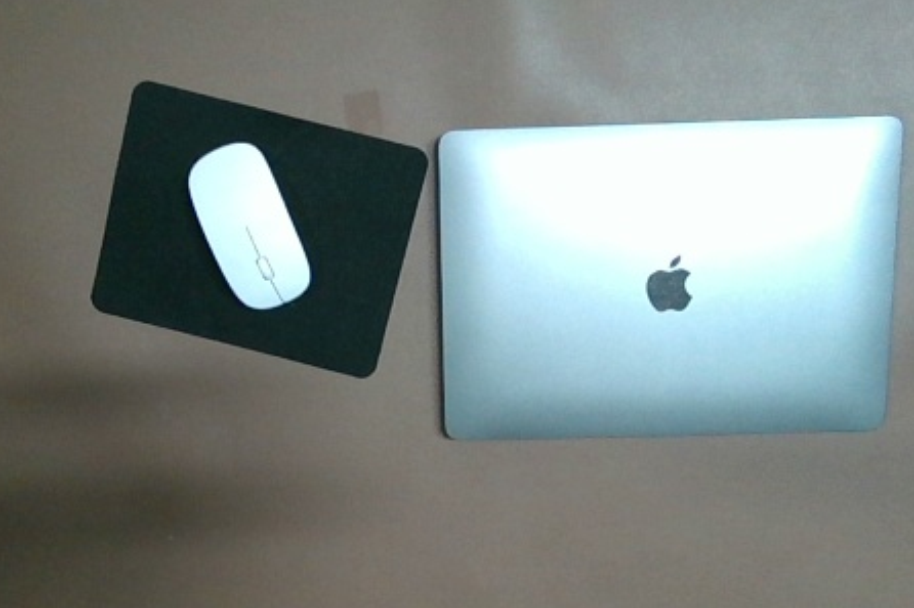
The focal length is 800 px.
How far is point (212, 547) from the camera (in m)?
0.584
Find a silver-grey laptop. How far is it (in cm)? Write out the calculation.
Location: (667, 277)
Edges: (443, 283), (894, 273)
Span in the image = sqrt((894 - 443)**2 + (283 - 273)**2) = 451 px
Actual span ~ 30.2 cm
Distance = focal length * actual span / span in the image = 800 * 30.2 / 451 = 53.6 cm
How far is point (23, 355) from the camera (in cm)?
56.8
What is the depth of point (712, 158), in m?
0.522
